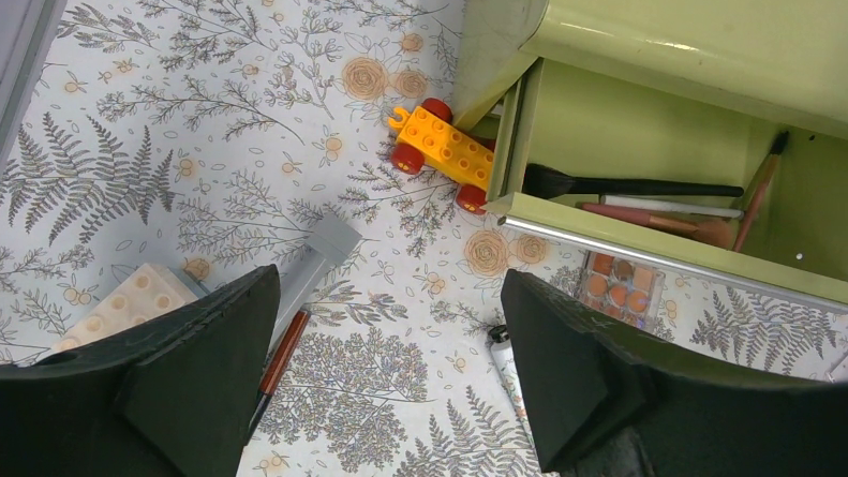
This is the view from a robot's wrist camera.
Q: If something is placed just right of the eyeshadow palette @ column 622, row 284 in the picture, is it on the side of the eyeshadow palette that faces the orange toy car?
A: No.
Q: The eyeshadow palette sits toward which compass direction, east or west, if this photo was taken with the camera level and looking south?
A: West.
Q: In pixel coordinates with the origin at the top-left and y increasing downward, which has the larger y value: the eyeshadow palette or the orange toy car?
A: The eyeshadow palette.
